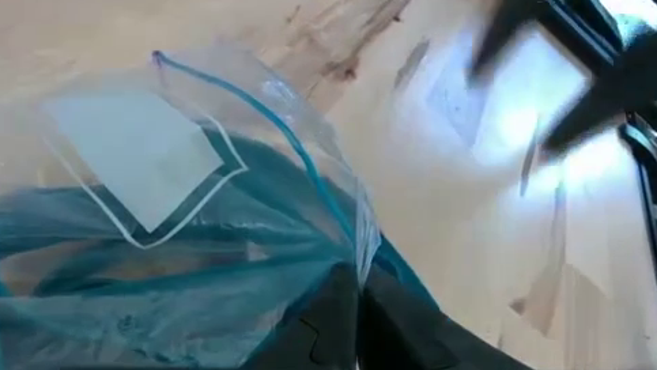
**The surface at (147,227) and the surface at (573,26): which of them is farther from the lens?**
That would be the surface at (573,26).

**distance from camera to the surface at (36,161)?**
Its depth is about 135 mm.

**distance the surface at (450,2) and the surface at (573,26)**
Roughly 220 mm.

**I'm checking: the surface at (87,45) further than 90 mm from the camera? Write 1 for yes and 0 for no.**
1

